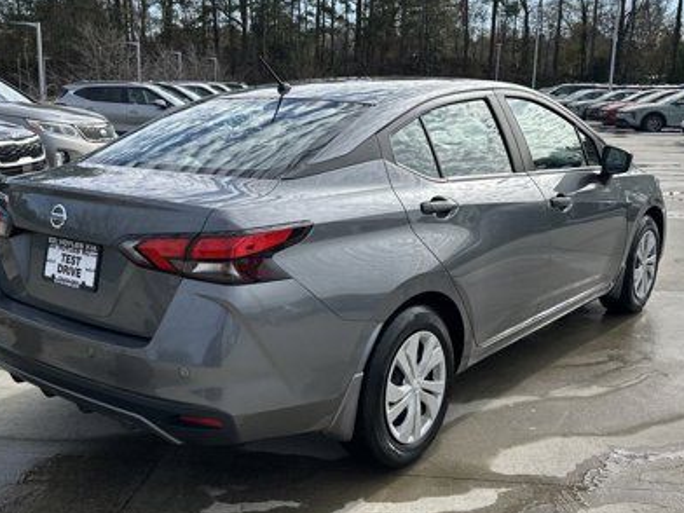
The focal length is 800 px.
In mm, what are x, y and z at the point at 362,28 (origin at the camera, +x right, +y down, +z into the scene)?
(1606, -18740, 65848)

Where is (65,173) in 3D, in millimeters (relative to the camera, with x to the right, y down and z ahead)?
(-1189, -356, 3360)

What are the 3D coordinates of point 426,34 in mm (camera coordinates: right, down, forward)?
(6851, -18173, 65724)

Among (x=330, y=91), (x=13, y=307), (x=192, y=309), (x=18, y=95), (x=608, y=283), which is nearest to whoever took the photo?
(x=192, y=309)

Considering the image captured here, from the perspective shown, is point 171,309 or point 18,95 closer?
point 171,309

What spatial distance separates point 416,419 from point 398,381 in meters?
0.24

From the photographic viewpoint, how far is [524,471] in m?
3.50

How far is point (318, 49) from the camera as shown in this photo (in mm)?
66365

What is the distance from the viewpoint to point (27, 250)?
3.18 metres

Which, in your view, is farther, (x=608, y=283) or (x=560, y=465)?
(x=608, y=283)

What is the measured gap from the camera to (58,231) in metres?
3.02

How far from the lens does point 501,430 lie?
3.90 m

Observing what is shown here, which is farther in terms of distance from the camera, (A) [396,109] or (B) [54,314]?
(A) [396,109]

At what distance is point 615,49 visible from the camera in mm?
57807

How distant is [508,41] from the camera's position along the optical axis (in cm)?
7019

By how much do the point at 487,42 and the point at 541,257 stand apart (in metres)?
68.5

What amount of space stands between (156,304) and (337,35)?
219 feet

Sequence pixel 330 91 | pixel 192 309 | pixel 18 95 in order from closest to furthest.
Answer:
pixel 192 309, pixel 330 91, pixel 18 95

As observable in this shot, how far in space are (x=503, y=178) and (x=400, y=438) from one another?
1435mm

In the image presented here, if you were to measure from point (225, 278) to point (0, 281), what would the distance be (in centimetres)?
121

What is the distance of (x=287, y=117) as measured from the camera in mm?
3672

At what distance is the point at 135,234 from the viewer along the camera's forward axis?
279 centimetres

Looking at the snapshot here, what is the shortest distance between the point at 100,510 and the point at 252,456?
734mm
